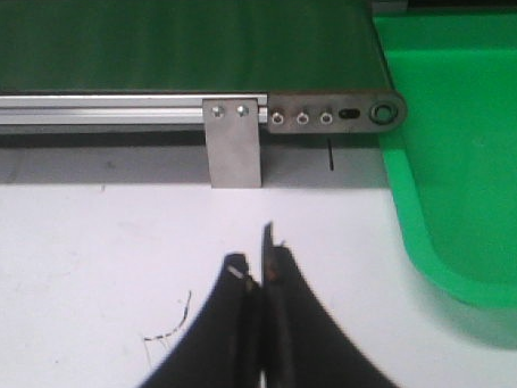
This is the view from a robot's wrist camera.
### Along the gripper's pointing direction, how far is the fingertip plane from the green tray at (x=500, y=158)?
Close to 25.7cm.

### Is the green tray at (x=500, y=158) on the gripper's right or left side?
It's right for the green tray at (x=500, y=158).

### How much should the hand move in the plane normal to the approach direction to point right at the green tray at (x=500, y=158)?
It's 16.6cm right and 7.5cm down in the gripper's frame.

